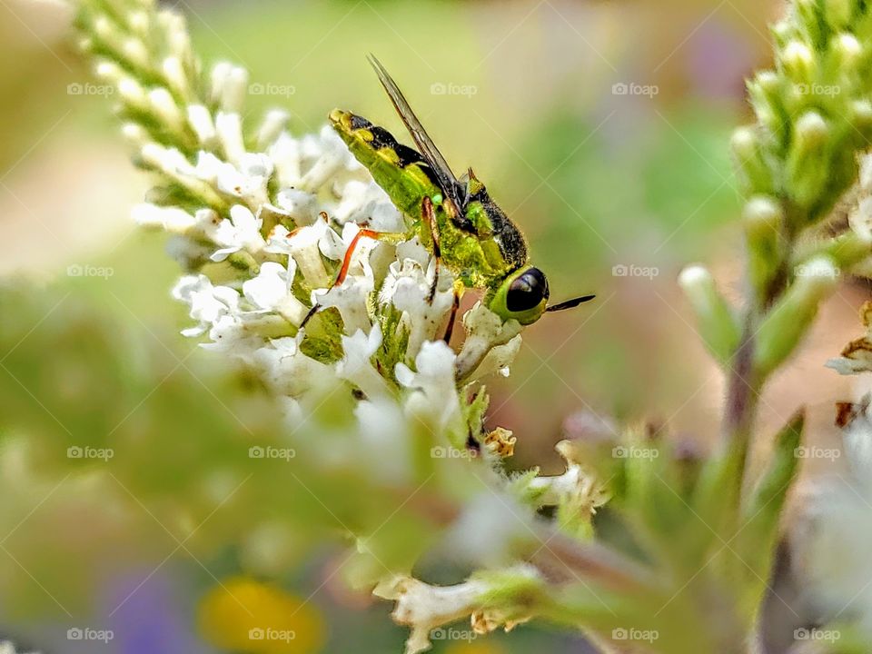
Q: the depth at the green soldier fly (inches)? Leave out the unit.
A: 2.0
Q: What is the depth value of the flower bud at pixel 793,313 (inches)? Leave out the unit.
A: 1.6
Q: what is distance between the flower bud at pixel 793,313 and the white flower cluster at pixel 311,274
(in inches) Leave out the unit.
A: 0.7
